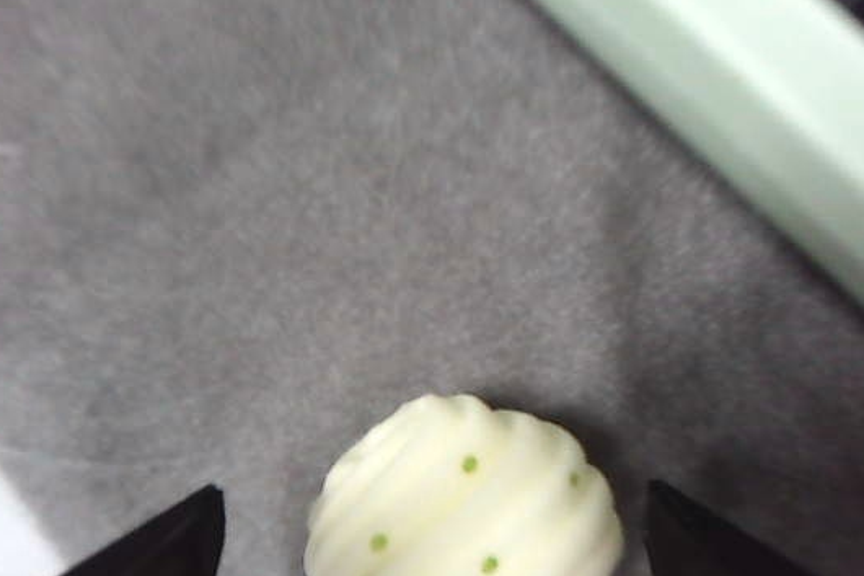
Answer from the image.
Operator: How much higher or lower than the tool line is the ridged bun, as seen by the wrist camera? Reply in plain English.
Robot: Just 0.1 inches down.
